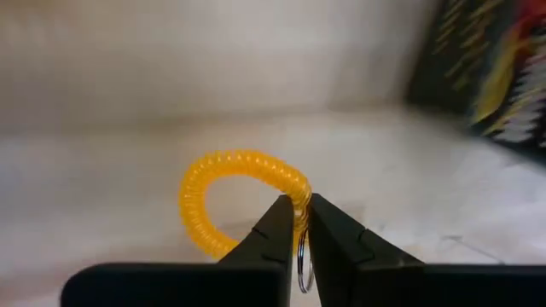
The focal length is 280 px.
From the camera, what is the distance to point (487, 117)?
0.579ft

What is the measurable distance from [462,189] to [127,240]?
0.218 meters

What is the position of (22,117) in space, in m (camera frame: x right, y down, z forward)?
(-0.096, -0.015, 0.104)

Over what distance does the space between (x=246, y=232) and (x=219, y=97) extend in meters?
0.071

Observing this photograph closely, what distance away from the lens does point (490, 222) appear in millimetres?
221

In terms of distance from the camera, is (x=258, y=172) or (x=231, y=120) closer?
(x=258, y=172)

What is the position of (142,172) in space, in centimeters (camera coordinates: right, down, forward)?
(-5.9, 0.8, 12.3)

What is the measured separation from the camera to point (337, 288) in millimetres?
70

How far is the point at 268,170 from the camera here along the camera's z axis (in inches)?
4.08

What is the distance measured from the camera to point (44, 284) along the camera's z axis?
12.0 cm

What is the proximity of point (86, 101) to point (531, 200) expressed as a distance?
32.5cm

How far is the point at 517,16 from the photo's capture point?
0.523ft

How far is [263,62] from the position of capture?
0.426 feet

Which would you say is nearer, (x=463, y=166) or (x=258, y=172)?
(x=258, y=172)

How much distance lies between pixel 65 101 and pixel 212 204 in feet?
0.245

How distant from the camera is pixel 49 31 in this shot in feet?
0.331
